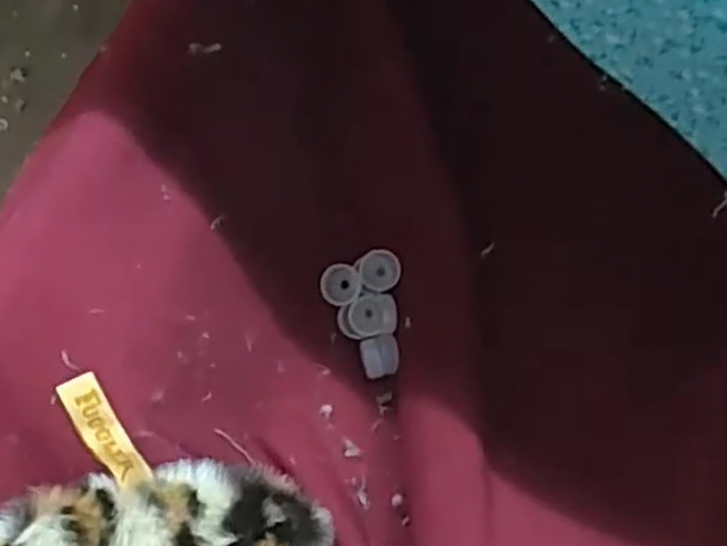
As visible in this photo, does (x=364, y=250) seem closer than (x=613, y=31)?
No

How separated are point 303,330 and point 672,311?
150 mm

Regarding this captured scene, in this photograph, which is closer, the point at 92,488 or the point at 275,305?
the point at 92,488

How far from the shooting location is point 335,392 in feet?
1.070

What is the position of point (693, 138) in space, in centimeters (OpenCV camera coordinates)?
(6.9, -2.8, 16.9)

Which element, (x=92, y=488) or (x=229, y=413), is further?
(x=229, y=413)

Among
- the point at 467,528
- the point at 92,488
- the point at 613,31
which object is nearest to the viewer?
the point at 613,31

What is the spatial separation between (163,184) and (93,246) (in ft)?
0.110

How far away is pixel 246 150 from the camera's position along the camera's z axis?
30.3 cm

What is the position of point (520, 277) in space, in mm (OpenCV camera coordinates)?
(65, 2, 329)

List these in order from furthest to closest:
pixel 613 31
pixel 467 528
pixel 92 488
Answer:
pixel 467 528 > pixel 92 488 > pixel 613 31

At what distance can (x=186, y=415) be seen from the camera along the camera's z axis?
0.909ft

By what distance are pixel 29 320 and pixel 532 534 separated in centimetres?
20.3

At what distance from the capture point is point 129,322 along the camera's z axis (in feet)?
0.855

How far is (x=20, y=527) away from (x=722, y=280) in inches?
10.52

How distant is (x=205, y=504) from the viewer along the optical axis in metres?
0.208

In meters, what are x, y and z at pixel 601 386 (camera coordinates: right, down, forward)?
(0.097, 0.047, 0.327)

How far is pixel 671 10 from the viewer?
0.149 m

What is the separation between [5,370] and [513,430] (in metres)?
0.195

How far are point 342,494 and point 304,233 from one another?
0.341ft

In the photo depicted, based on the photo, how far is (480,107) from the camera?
315mm

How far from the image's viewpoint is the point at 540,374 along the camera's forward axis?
1.082 feet

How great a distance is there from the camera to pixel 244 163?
30.4cm
